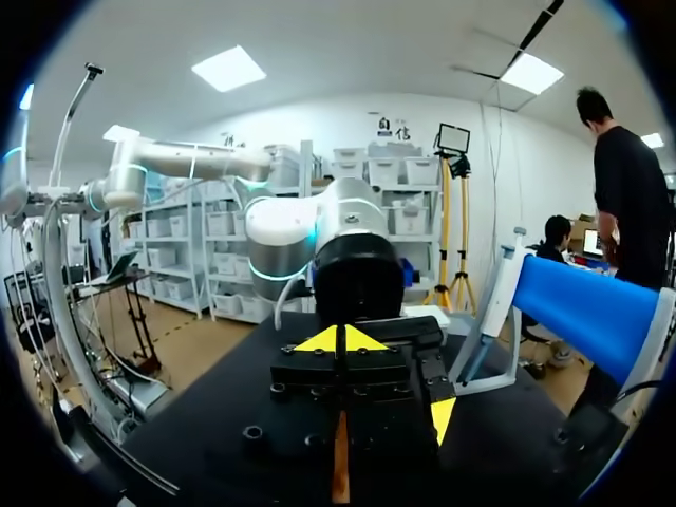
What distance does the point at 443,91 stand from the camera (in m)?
1.940

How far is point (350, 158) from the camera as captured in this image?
1.880 m

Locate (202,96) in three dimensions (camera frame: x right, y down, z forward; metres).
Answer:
(-1.694, -1.811, 1.831)

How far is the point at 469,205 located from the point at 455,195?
0.204m

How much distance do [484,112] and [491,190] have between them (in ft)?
3.411

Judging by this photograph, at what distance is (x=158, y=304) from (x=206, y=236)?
158.6cm

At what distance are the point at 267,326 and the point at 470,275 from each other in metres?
2.302

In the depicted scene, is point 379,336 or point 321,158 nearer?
point 379,336

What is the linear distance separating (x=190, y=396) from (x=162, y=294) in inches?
121.79

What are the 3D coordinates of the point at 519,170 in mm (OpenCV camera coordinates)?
(2193, -944, 2002)

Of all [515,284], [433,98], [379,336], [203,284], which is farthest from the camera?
[203,284]

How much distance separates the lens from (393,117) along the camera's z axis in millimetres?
2171

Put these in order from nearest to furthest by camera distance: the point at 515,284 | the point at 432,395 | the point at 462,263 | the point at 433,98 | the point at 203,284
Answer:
the point at 432,395, the point at 515,284, the point at 462,263, the point at 433,98, the point at 203,284

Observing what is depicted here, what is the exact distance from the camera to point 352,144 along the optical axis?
7.424 ft

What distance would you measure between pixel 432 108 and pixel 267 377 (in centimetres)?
282.0

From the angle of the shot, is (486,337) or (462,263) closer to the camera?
(486,337)

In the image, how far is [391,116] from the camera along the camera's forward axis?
2.174 m

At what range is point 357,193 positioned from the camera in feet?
1.041

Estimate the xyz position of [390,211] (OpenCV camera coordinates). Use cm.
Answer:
(39.5, -28.9, 180.4)

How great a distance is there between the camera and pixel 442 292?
163.2 centimetres

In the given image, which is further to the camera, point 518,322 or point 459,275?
point 459,275

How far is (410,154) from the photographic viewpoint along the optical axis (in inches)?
85.60

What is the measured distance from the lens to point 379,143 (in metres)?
2.222
